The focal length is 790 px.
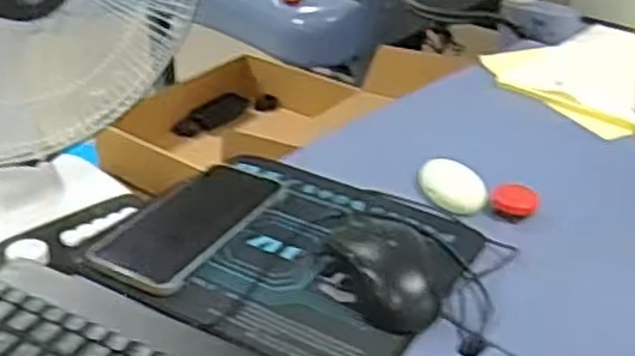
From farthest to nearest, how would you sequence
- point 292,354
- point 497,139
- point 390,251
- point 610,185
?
point 497,139 → point 610,185 → point 390,251 → point 292,354

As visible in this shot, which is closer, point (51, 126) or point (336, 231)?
point (336, 231)

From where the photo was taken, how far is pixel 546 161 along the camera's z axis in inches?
29.14

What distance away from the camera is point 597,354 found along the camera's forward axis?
50.3 centimetres

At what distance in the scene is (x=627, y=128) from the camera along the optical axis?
30.10 inches

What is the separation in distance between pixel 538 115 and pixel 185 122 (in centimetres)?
70.3

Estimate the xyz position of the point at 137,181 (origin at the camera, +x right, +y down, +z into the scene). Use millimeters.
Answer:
(-273, 6, 1190)

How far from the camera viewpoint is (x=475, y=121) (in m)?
0.799

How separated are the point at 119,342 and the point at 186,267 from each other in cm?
11.3

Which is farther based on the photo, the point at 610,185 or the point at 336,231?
the point at 610,185

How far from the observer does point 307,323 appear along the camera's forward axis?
51.4 cm

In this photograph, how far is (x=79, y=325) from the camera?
463mm

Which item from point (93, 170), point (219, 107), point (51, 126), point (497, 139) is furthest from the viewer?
point (219, 107)

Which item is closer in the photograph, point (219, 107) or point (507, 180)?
point (507, 180)

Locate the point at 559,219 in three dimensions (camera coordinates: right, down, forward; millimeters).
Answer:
(202, 35, 666)

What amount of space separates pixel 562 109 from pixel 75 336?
54.4cm

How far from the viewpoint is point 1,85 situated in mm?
992

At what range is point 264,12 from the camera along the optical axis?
1637 millimetres

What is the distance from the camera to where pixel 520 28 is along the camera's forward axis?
3.282 feet

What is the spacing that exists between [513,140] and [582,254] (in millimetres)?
184

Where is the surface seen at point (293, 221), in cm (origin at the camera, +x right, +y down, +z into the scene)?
(-1.9, 3.4, 61.1)

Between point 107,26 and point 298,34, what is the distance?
0.739 meters

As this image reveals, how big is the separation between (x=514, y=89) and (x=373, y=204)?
284 millimetres
